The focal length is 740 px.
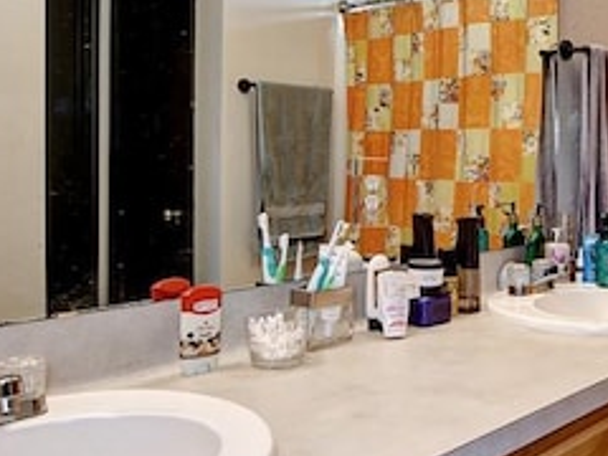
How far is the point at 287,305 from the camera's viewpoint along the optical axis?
4.60 feet

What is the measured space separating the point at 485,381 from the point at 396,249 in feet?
1.59

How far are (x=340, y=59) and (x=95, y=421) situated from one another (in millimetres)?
750

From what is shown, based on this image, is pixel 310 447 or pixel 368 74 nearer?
pixel 310 447

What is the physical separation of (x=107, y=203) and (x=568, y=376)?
2.45ft

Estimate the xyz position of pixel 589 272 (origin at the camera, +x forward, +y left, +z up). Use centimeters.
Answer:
(179, -72, -12)

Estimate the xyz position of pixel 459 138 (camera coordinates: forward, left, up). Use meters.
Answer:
(1.71, -0.37, 0.21)

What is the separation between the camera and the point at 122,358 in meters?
1.24

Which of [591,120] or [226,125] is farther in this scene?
[591,120]

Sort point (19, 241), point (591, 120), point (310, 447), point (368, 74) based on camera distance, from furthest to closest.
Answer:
point (591, 120), point (368, 74), point (19, 241), point (310, 447)

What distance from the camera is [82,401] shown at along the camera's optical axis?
42.6 inches

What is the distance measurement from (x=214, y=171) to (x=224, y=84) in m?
0.15

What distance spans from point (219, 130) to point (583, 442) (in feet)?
2.52

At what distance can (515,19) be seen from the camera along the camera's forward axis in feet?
5.77

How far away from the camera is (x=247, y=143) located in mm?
1339

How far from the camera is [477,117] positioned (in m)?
1.74

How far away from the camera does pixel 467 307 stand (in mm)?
1588

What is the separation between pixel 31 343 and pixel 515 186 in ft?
3.69

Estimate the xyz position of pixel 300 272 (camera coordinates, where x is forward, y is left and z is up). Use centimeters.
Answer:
(142, 0, -8)

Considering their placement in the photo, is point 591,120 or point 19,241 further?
point 591,120

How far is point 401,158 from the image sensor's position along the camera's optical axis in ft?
5.21

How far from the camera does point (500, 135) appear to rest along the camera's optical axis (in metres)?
1.77

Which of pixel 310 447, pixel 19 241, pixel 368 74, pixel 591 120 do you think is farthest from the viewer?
pixel 591 120
